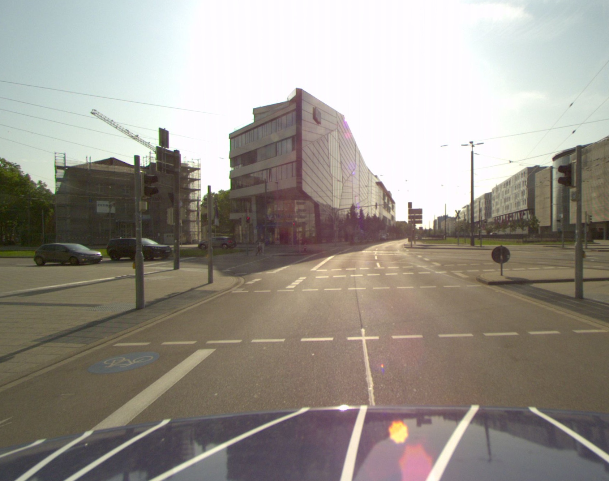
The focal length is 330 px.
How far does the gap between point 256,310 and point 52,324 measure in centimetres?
383

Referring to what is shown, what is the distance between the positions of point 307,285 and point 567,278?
29.4 ft

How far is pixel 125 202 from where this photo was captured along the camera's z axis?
64.3m

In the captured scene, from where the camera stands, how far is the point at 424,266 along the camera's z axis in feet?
53.3

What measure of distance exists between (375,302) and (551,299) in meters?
4.43

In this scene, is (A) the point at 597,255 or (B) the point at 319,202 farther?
(B) the point at 319,202

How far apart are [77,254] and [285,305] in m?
20.9

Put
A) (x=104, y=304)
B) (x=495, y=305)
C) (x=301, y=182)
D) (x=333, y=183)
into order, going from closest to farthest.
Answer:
(x=495, y=305) < (x=104, y=304) < (x=301, y=182) < (x=333, y=183)

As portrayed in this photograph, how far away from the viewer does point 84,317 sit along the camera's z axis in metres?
8.10

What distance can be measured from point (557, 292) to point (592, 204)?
8702cm

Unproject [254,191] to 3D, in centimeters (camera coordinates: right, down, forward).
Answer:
(-760, -805, 5701)

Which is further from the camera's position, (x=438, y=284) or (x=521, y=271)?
(x=521, y=271)

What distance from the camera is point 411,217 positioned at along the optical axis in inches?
1749

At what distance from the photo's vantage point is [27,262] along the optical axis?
29.1m

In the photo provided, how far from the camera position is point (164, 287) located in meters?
12.6

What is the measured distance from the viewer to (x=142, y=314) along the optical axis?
8.28 meters

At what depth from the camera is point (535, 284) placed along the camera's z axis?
8916 millimetres

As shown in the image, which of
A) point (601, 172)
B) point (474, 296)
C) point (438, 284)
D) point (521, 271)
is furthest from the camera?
point (601, 172)

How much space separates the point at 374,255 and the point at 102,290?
17770mm

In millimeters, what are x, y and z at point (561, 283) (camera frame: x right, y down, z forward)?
(7832, 1332, 8749)

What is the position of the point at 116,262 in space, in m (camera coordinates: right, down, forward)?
(-13.26, 1.58, 27.03)

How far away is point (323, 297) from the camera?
9378 mm

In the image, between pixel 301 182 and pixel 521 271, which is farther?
pixel 301 182
